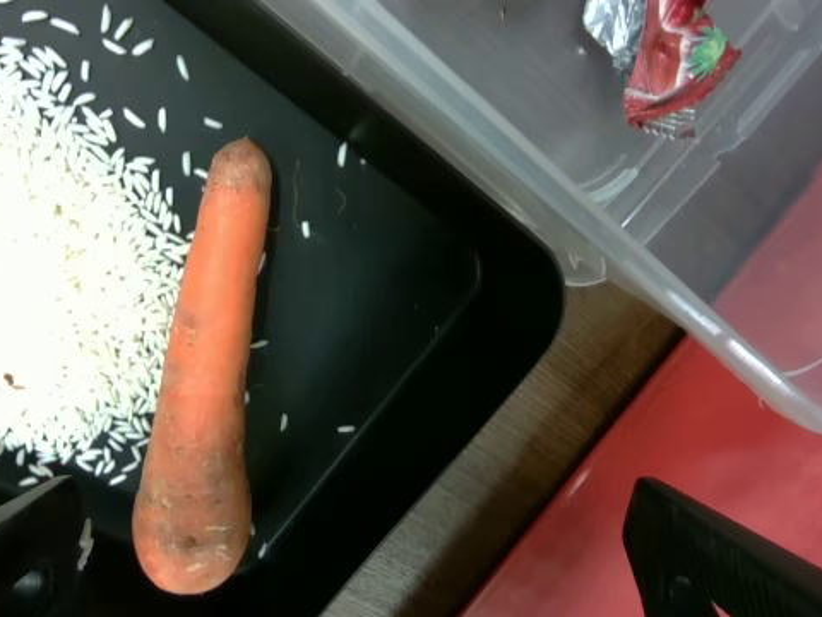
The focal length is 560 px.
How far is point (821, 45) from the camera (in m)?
0.188
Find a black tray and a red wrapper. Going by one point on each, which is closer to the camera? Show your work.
Black tray: at (411, 300), depth: about 19.7 cm
Red wrapper: at (689, 57), depth: about 15.7 cm
Compare the depths: 15.7 < 19.7
Closer to the camera: red wrapper
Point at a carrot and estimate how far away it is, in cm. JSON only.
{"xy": [190, 523], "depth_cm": 17.0}
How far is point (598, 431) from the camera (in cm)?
23.7
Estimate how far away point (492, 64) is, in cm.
17.5
